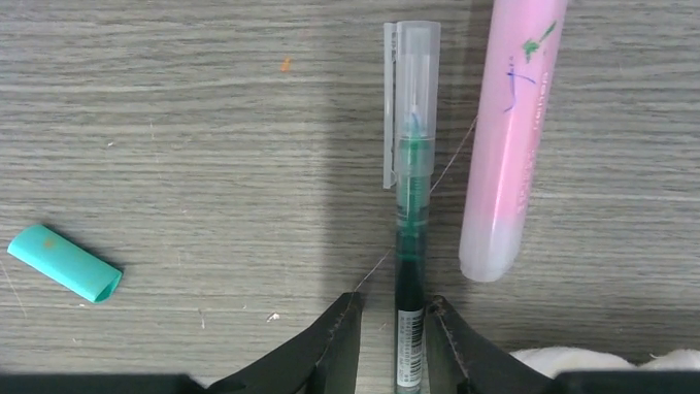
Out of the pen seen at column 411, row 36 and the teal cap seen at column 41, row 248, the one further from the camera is the teal cap.
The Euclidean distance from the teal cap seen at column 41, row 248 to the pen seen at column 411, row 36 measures 13 cm.
